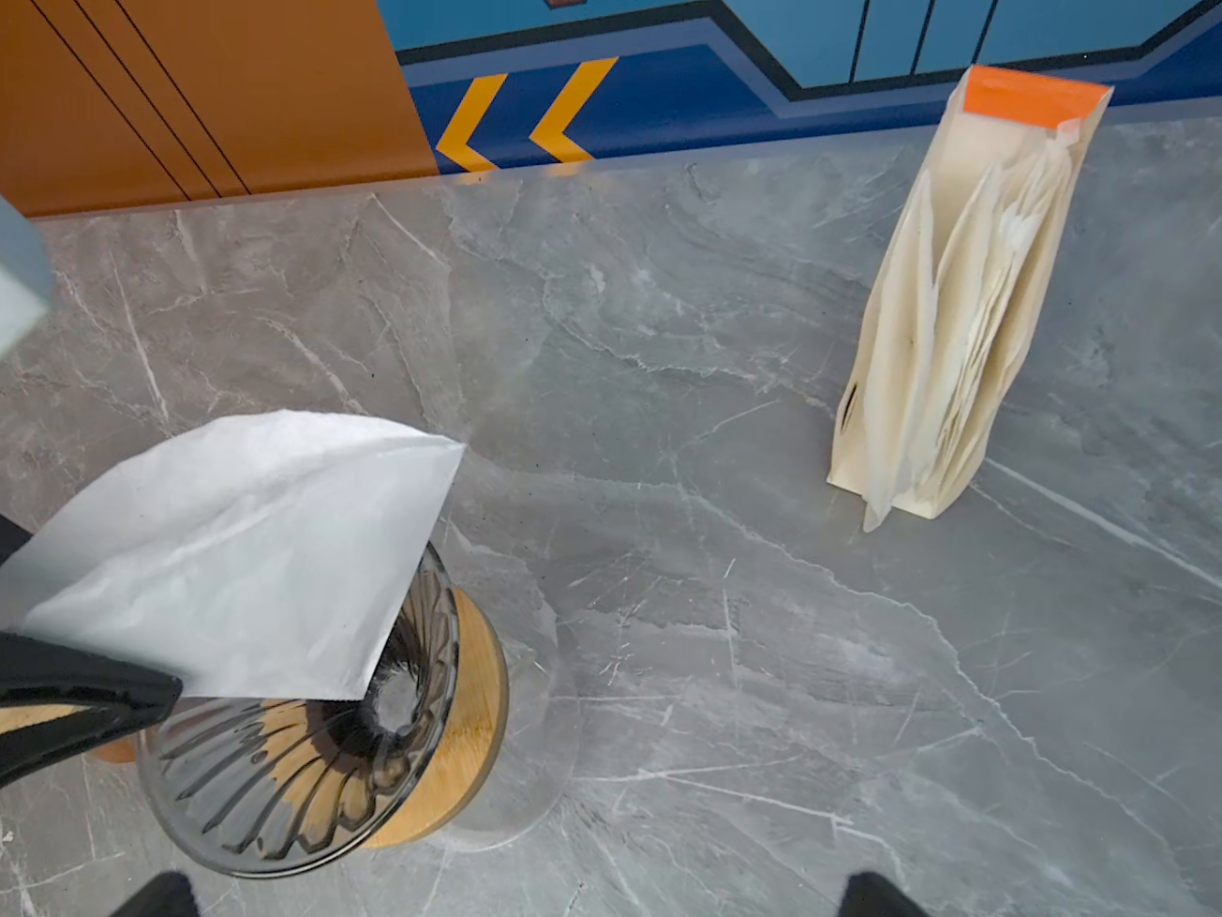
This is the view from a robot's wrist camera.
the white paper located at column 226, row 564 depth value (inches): 6.1
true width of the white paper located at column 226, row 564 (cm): 8.3
